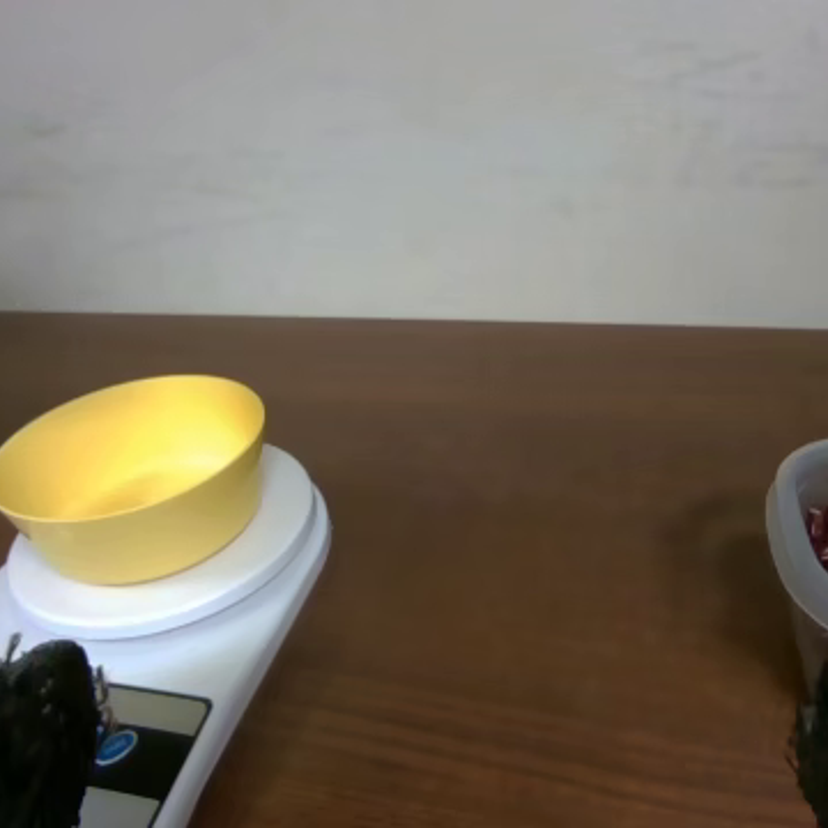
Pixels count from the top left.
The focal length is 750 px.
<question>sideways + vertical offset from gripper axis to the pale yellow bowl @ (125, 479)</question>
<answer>left 174 millimeters, down 120 millimeters</answer>
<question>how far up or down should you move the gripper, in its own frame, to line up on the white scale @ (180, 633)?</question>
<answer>down 143 millimeters</answer>
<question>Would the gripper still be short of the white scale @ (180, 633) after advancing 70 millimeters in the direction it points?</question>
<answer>yes</answer>
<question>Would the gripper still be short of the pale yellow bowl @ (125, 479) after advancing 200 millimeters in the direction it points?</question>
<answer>yes</answer>
